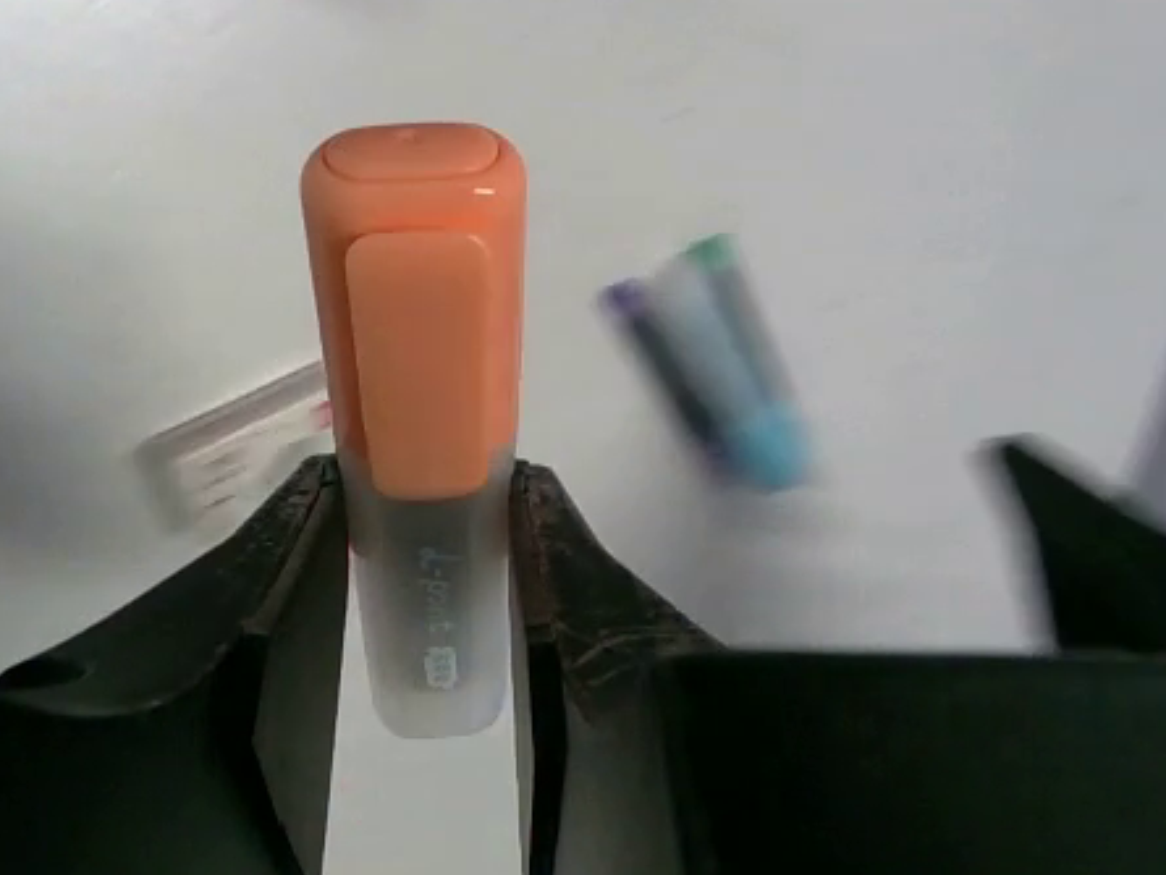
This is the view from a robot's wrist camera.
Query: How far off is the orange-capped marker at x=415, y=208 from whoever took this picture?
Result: Approx. 10.5 cm
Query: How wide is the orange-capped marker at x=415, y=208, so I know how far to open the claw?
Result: Approx. 2.2 cm
